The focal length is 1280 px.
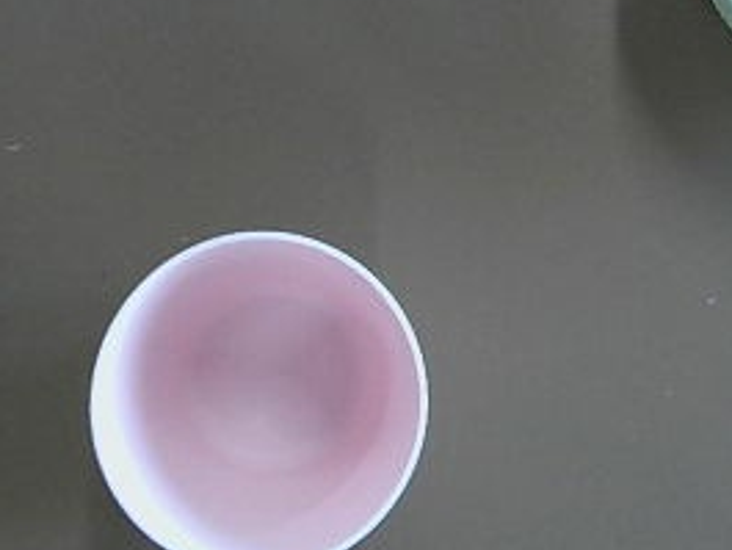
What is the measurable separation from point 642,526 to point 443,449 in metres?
0.06

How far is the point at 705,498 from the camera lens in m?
0.38

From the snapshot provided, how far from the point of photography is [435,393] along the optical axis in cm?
37.5

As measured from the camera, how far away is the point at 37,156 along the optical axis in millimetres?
372

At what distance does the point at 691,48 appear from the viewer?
377mm

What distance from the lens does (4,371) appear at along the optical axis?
372 mm

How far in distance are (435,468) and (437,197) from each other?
0.08 m

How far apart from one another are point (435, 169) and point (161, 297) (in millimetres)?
103

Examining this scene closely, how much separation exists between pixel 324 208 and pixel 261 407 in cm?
6.0

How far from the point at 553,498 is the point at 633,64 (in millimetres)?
130

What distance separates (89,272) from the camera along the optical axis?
0.37 m

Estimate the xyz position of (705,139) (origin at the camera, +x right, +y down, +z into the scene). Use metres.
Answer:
(0.101, -0.040, 0.377)

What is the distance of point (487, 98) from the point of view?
0.38 m

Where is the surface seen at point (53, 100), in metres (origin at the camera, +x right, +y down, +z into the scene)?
(-0.092, -0.051, 0.372)

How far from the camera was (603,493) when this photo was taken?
14.80 inches

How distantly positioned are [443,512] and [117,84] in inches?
6.17

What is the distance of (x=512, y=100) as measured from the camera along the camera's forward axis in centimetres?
37.6

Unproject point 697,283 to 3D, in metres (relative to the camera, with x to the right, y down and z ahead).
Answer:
(0.098, 0.002, 0.377)
